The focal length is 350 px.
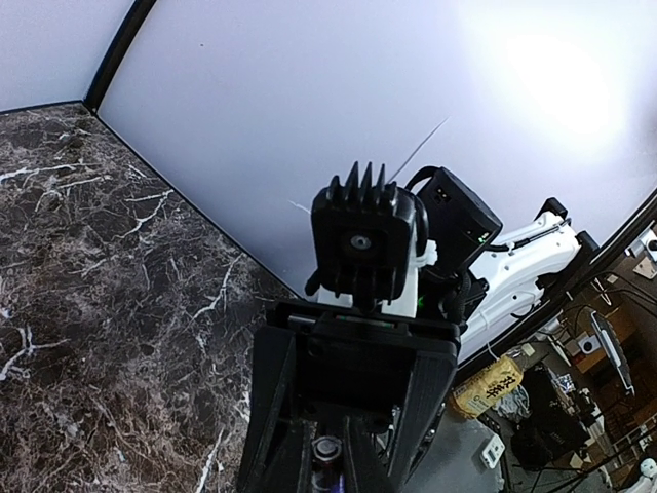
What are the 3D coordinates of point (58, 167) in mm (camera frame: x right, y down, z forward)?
(-400, -122, 426)

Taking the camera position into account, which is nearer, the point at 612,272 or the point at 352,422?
the point at 352,422

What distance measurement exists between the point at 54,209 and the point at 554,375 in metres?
3.967

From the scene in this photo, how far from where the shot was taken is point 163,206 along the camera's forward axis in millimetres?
551

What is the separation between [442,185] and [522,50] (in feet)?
1.551

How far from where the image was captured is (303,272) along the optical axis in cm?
69.6

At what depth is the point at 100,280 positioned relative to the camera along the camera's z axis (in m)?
0.370

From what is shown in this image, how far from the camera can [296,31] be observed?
1.748 ft

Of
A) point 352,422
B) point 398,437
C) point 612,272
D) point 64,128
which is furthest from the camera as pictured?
point 612,272

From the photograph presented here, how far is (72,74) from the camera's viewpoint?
1.712 feet

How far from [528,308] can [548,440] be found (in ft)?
10.102

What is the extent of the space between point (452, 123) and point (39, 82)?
2.456 feet

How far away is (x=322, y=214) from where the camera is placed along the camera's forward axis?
0.127m

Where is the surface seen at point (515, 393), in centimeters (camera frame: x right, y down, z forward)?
(181.6, 135.3, 272.7)

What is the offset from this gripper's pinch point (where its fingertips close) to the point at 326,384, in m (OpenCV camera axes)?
(0.001, 0.018, 0.084)

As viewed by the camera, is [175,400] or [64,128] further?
[64,128]

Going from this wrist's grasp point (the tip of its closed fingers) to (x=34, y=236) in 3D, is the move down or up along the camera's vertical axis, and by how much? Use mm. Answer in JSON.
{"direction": "up", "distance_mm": 67}

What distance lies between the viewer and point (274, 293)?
0.598 meters

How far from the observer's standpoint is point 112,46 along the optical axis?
0.560 meters

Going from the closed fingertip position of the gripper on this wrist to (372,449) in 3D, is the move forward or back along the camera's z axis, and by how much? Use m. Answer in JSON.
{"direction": "back", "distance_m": 0.019}

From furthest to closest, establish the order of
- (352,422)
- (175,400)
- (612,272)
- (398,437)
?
(612,272) > (175,400) > (398,437) > (352,422)

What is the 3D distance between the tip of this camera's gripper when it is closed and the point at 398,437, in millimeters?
43

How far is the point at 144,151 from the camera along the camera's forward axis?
2.197ft

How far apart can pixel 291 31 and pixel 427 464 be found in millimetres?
796

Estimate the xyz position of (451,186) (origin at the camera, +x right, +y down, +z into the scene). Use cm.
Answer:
(8.1, -3.8, 20.5)

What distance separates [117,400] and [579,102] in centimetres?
80.1
